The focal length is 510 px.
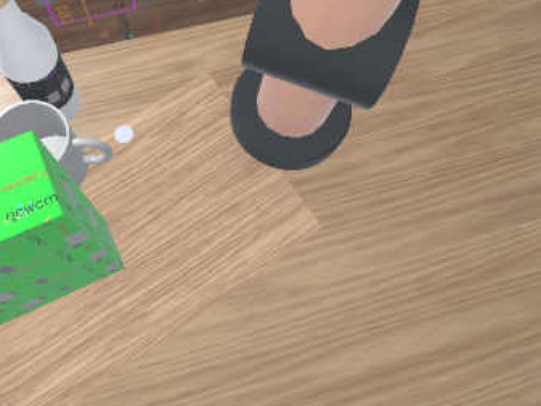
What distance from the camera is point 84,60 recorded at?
60.9 centimetres

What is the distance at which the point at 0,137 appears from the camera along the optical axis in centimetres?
49.7

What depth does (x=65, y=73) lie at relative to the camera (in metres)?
0.517

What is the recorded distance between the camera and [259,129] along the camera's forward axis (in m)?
0.584

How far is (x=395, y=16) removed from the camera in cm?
39.1

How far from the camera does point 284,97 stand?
0.501 metres

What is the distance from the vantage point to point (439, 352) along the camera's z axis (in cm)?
59.3

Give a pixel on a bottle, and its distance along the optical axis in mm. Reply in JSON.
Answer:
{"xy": [21, 45], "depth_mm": 431}

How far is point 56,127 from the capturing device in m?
0.551
